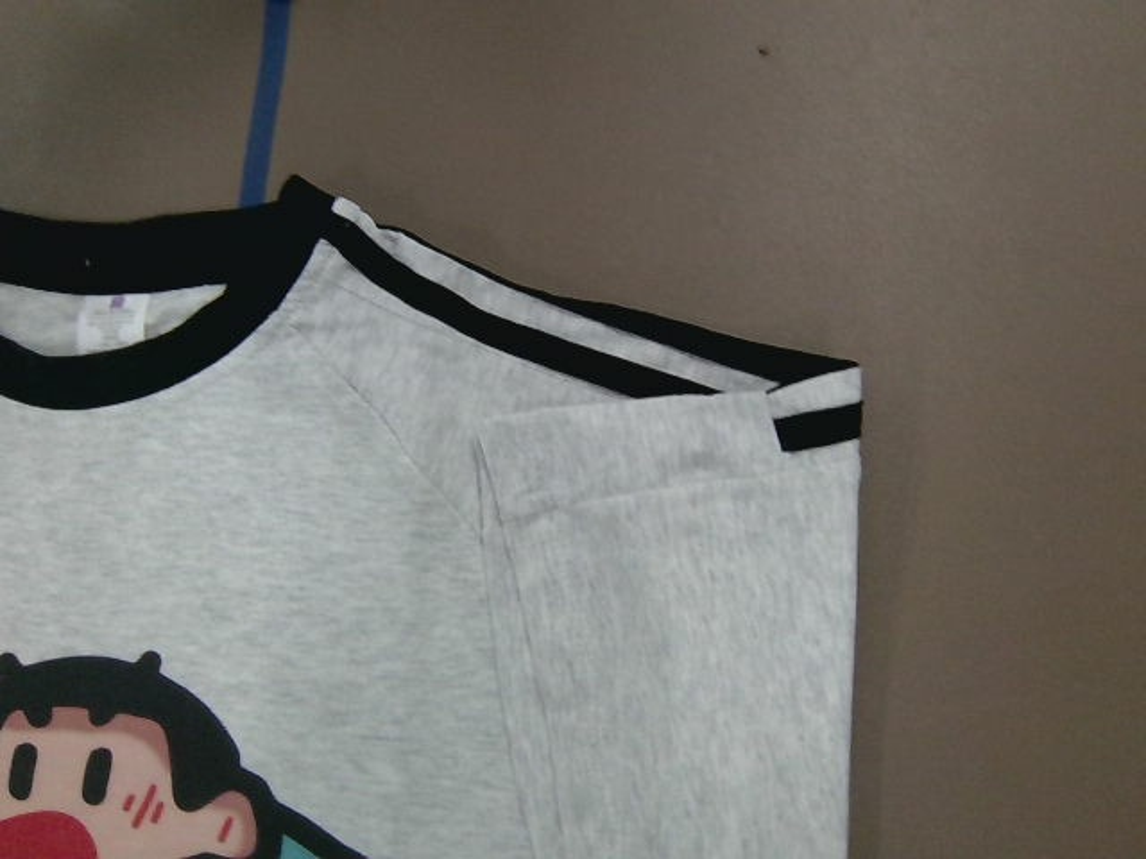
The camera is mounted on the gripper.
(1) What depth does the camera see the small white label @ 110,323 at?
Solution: About 12.1in.
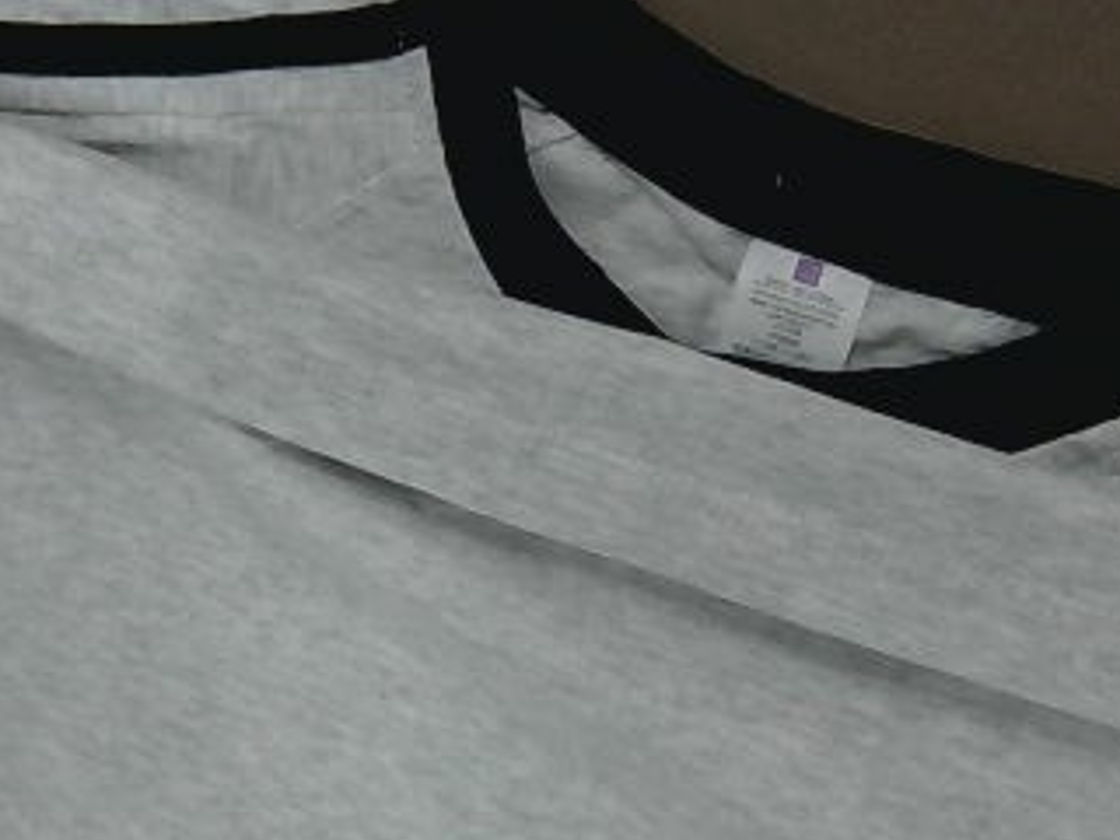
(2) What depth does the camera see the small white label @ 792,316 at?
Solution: About 12.7in.
